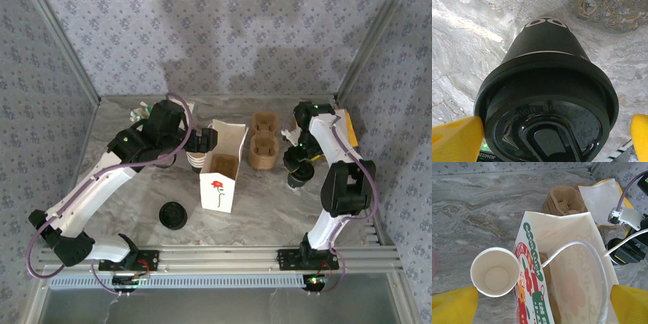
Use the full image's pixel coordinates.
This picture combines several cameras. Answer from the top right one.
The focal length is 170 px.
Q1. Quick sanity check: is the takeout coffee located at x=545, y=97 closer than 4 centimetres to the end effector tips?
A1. Yes

